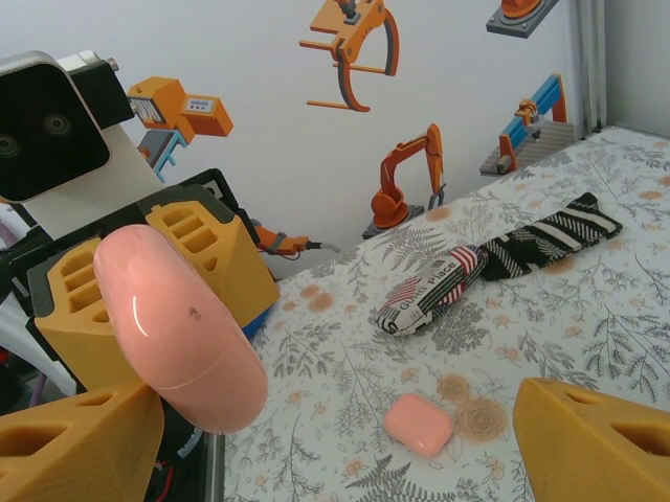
How far does the camera sit from the fern-print cloth (millimetres)? Around 406 mm
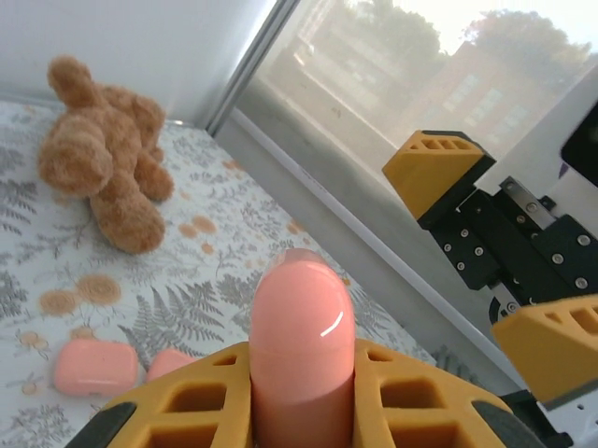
How far does the camera sit from the salmon-pink charging case at (302, 335) (millimetres)? Around 67 mm
